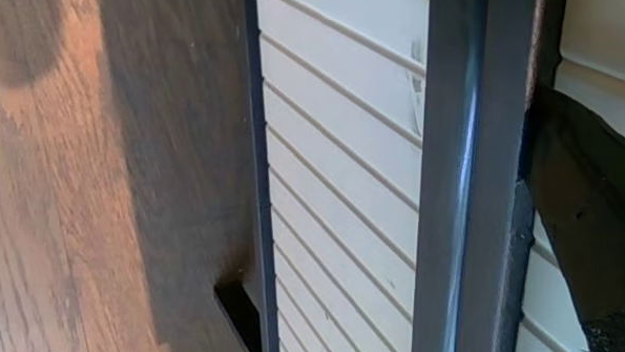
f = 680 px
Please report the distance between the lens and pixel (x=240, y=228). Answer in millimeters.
Roughly 471 millimeters.

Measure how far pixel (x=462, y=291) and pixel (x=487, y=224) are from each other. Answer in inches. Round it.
They're about 1 inch apart.

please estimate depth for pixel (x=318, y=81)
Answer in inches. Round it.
Roughly 9 inches.

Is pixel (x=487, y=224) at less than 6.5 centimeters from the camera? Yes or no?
no

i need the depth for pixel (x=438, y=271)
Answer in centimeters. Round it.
17 centimeters.

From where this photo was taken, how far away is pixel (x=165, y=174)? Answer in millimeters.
About 425 millimeters from the camera.

